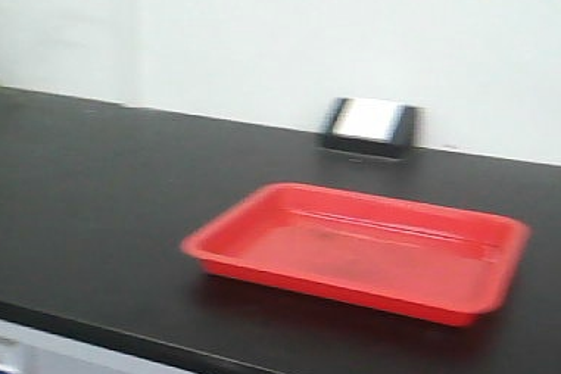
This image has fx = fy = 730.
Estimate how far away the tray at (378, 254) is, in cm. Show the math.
Real span ≈ 34.0 cm
Opposite edges: (205, 226), (512, 276)
Apparent span = √((512 − 205)² + (276 − 226)²) = 311 px
Distance from the camera = focal length × real span ÷ apparent span = 730 × 34.0 ÷ 311 = 79.8 cm
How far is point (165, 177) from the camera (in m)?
1.080
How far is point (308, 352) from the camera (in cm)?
66.0
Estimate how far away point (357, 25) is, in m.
1.235
